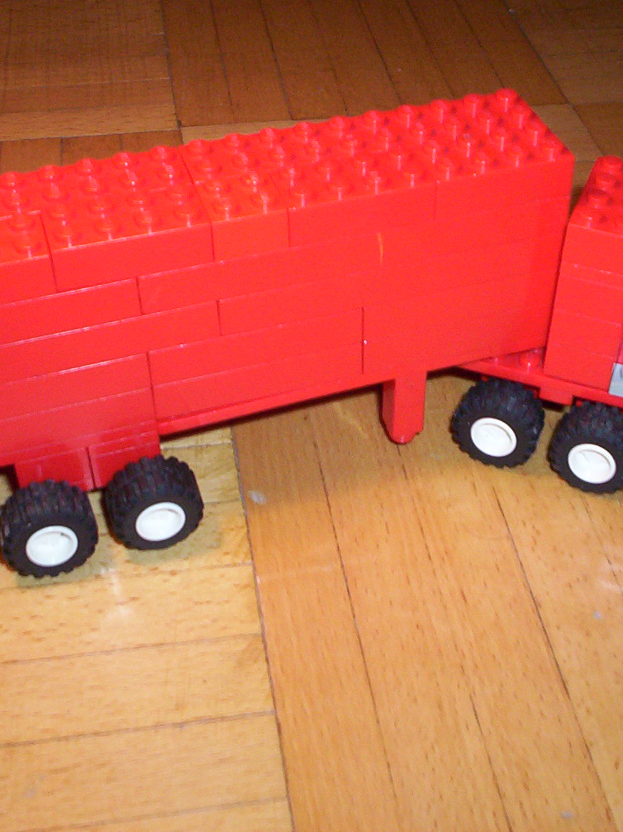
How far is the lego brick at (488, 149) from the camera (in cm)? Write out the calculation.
Edge pixels: (409, 129), (573, 172)
Physical size ~ 3.8 cm
Apparent size = sqrt((573 - 409)**2 + (172 - 129)**2) = 170 px
Focal length ~ 1280 px
Distance = focal length * physical size / apparent size = 1280 * 3.8 / 170 = 28.6 cm
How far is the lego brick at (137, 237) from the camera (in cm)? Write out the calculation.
Edge pixels: (49, 250), (207, 218)
Physical size ~ 3.3 cm
Apparent size = sqrt((207 - 49)**2 + (250 - 218)**2) = 161 px
Distance = focal length * physical size / apparent size = 1280 * 3.3 / 161 = 26.2 cm
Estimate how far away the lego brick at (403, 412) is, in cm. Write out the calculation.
Edge pixels: (405, 374), (400, 443)
Physical size ~ 1.7 cm
Apparent size = sqrt((405 - 400)**2 + (443 - 374)**2) = 69 px
Distance = focal length * physical size / apparent size = 1280 * 1.7 / 69 = 31.5 cm
